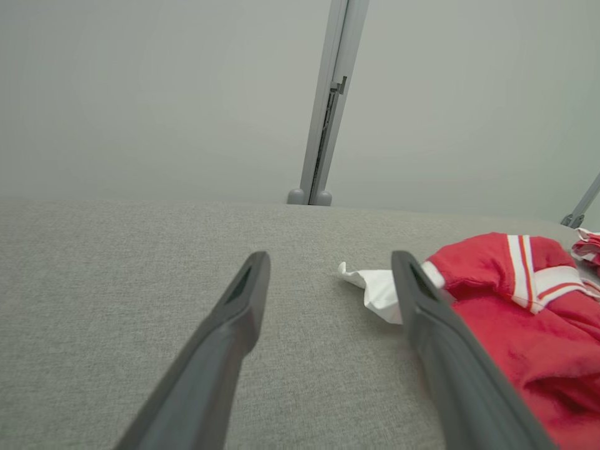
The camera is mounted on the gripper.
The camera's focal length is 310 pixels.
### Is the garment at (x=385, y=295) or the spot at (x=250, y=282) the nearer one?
The spot at (x=250, y=282)

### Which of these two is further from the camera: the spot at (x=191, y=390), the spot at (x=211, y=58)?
The spot at (x=211, y=58)

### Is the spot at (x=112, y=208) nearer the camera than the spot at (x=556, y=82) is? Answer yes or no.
Yes

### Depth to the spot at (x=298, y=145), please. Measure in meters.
Approx. 0.686 m

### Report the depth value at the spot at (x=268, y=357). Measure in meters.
Approx. 0.196 m

